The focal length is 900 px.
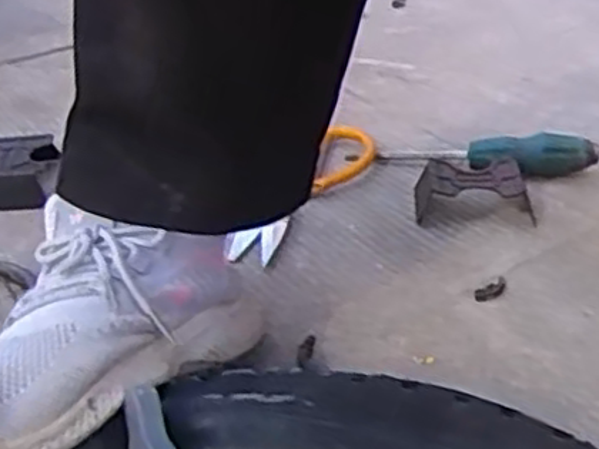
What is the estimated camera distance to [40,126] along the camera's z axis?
85.7 cm

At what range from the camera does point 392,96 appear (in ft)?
2.778

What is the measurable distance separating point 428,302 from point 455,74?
390 millimetres

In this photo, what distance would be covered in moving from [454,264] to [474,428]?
0.765ft

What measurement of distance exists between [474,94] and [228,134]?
44.9 centimetres

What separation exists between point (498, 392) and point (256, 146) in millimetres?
191

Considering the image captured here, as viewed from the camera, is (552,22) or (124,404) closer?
(124,404)

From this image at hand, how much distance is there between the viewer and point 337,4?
0.468m

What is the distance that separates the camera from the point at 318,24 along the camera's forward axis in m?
0.466

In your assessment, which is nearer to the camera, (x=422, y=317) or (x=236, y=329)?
(x=236, y=329)

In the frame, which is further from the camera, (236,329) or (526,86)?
(526,86)

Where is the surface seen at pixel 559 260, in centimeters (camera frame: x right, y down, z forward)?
(17.4, 2.4, 61.3)

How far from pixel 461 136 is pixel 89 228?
422mm

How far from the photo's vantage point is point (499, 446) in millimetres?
370

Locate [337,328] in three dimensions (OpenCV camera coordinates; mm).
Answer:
(23, 64, 555)

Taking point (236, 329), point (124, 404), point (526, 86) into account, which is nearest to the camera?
point (124, 404)

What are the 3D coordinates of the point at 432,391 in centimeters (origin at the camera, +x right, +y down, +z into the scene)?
(5.9, 7.5, 40.6)

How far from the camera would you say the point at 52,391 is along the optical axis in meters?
0.345

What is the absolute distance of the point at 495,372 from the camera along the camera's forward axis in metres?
0.515

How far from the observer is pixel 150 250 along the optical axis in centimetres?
43.5

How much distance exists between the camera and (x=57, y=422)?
1.110 feet

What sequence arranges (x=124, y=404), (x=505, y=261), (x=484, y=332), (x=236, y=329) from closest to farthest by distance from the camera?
(x=124, y=404) → (x=236, y=329) → (x=484, y=332) → (x=505, y=261)

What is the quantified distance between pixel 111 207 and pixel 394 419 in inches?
6.81
